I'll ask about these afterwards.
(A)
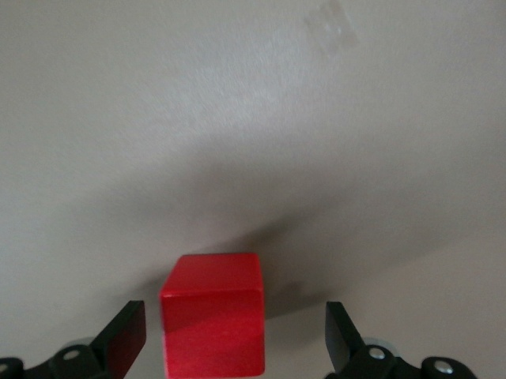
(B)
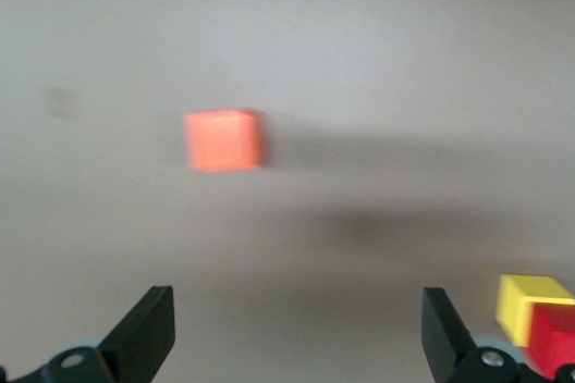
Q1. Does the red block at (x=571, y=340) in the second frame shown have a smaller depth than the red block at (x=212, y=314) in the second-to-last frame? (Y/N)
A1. N.

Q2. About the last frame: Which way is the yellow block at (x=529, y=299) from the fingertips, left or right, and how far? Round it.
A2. Right by 7 inches.

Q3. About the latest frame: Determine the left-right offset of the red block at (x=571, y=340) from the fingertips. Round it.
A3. Right by 8 inches.

